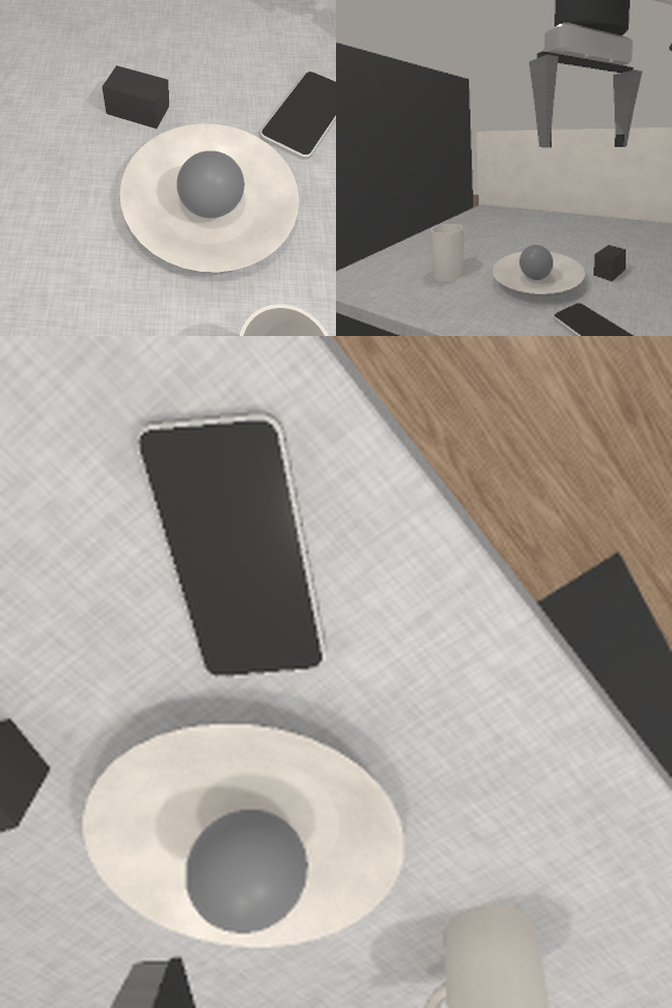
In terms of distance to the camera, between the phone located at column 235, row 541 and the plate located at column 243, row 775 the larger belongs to the plate.
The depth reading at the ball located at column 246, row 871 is 0.46 m.
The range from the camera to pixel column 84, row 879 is 0.57 m.
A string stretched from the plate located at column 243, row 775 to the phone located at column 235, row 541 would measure 0.16 m.
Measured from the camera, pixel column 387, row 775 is 0.50 m away.
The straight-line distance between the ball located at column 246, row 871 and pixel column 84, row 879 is 0.17 m.
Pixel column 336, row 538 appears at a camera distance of 0.41 m.
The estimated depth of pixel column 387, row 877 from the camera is 0.52 m.
